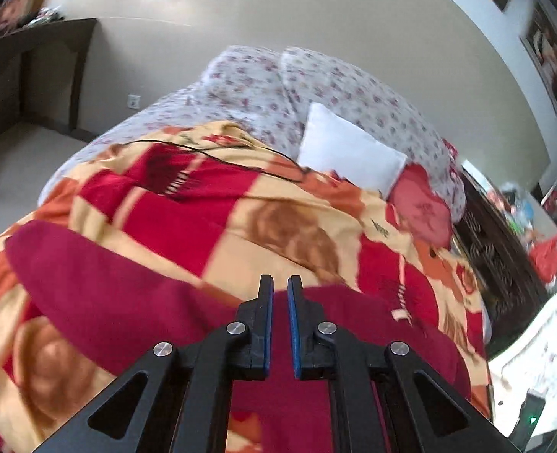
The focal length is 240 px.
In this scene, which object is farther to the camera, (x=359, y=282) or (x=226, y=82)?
(x=226, y=82)

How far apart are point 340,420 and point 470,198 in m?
1.55

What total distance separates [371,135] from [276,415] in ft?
2.88

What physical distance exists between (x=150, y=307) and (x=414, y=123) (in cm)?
102.1

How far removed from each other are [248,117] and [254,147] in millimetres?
271

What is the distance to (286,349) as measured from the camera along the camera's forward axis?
22.8 centimetres

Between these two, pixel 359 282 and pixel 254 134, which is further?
pixel 254 134

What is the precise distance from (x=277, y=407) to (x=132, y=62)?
1481mm

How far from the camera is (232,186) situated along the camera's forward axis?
36.3 cm

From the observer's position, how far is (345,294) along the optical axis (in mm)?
283

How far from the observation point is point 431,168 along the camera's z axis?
857mm

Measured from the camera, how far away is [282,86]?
71.3 centimetres

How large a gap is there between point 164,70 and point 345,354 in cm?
132.8

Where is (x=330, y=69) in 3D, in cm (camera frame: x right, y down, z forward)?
(18.4, -56.0, 69.1)

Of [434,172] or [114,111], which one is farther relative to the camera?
[114,111]

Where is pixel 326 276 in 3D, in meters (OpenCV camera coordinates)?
(0.074, 0.077, 0.351)

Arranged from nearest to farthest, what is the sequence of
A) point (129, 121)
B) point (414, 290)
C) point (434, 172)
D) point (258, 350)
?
point (258, 350)
point (414, 290)
point (129, 121)
point (434, 172)

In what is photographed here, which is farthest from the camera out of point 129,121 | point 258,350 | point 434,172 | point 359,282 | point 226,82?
point 434,172

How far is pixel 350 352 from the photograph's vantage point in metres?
0.06

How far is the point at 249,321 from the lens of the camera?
0.257 ft

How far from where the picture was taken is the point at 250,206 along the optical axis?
346 mm

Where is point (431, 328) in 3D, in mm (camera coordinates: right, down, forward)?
(276, 183, 328)

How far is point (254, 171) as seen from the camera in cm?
41.3
